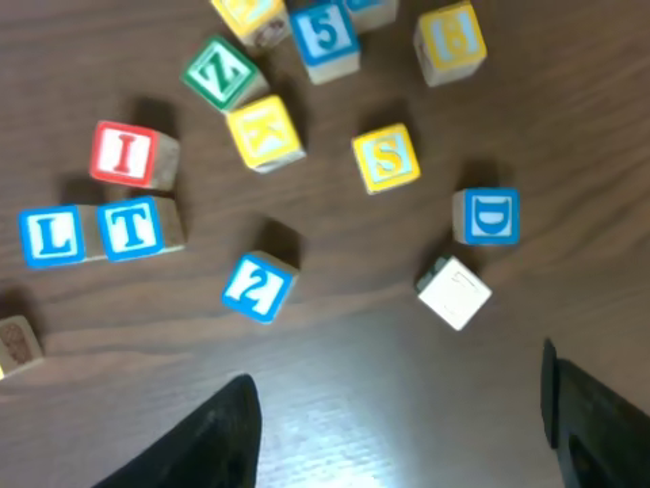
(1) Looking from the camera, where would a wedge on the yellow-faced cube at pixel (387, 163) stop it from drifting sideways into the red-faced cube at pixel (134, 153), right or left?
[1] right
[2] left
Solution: [2]
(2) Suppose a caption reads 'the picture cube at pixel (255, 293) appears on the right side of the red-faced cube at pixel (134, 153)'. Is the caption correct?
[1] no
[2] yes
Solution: [2]
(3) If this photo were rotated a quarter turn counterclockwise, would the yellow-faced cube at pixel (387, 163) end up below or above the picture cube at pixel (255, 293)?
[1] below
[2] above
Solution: [2]
